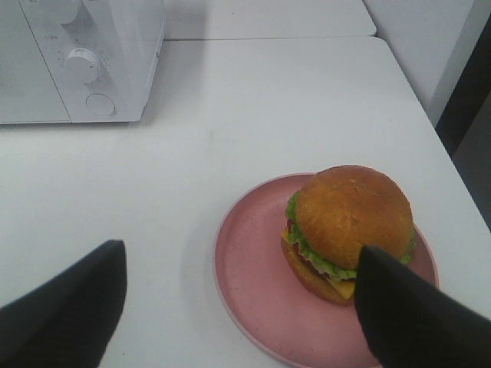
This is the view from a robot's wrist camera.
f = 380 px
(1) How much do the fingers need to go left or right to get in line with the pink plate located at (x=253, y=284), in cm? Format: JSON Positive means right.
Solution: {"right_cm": 1.1}
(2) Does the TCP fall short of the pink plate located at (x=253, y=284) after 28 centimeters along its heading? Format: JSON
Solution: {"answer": false}
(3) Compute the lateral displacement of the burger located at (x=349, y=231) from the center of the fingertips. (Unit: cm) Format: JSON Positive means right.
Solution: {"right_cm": 8.6}
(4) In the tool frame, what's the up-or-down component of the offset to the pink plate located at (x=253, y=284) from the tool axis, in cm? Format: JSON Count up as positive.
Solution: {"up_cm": -16.3}
